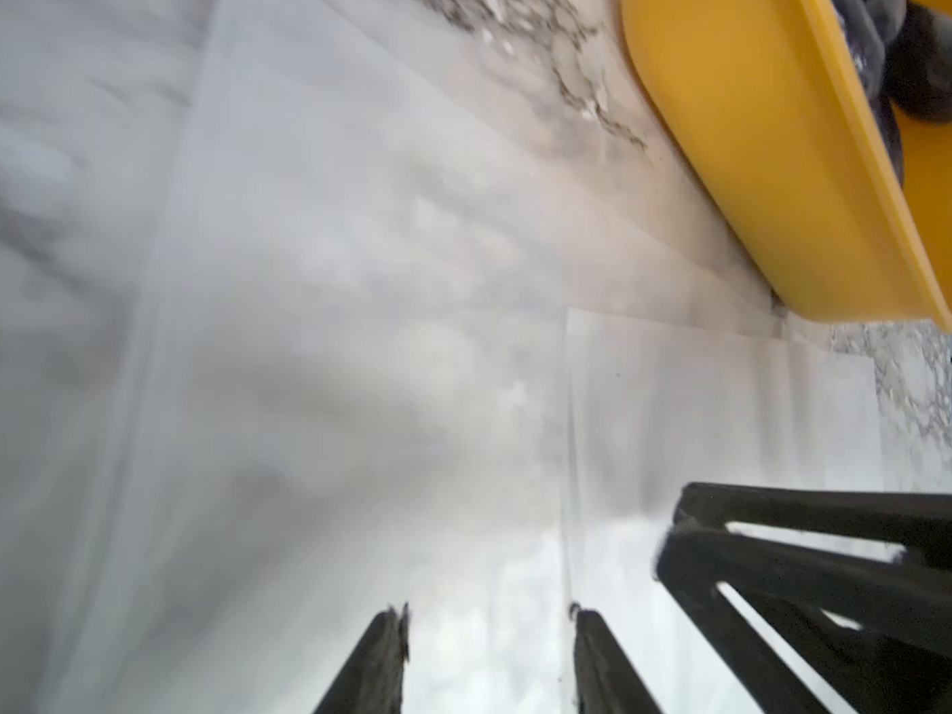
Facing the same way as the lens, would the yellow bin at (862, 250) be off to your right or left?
Right
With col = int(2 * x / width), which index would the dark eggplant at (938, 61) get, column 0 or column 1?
Column 1
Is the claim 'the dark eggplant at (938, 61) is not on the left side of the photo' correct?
Yes
